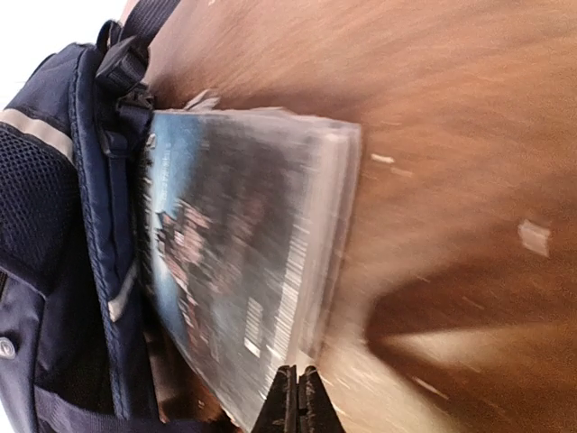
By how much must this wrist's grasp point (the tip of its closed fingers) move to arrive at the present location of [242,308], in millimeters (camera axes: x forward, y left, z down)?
(20, 21, -19)

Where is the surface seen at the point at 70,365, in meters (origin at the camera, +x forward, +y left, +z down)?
(0.164, 0.163, 0.111)

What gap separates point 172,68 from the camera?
20.8 centimetres

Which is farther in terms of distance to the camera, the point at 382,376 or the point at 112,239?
the point at 112,239

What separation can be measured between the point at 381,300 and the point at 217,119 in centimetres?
9.2

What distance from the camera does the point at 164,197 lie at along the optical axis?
160 mm

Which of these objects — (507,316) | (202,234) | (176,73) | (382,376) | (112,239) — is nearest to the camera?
(507,316)

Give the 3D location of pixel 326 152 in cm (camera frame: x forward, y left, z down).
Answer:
(8.1, -0.9, -1.7)

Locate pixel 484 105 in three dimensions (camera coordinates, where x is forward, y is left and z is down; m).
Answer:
(0.064, -0.049, -0.028)

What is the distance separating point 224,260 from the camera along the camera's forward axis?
11.8 cm

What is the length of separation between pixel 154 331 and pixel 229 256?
0.177 m

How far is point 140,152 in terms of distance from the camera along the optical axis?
0.192m

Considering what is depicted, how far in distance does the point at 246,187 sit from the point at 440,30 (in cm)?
8.1

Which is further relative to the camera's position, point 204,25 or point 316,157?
point 204,25

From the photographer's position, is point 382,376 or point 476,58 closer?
point 476,58

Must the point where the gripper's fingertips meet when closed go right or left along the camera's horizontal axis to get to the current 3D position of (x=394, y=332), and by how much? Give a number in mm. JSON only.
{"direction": "right", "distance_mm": 30}

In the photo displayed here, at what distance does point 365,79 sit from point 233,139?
2.02 inches

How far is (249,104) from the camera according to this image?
136 mm

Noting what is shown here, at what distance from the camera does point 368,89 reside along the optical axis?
90 millimetres

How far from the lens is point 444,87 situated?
0.072 meters

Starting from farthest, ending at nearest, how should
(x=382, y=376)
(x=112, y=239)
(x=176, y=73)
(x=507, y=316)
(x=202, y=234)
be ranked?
(x=176, y=73)
(x=112, y=239)
(x=202, y=234)
(x=382, y=376)
(x=507, y=316)

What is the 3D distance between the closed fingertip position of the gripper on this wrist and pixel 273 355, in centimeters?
1.4

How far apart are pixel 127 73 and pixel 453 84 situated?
0.571ft

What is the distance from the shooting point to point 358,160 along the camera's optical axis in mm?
92

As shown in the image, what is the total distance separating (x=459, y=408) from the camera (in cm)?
7.1

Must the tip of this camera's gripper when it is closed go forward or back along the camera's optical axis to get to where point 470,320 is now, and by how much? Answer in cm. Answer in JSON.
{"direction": "back", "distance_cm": 2.2}

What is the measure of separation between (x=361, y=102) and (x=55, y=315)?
21.6 cm
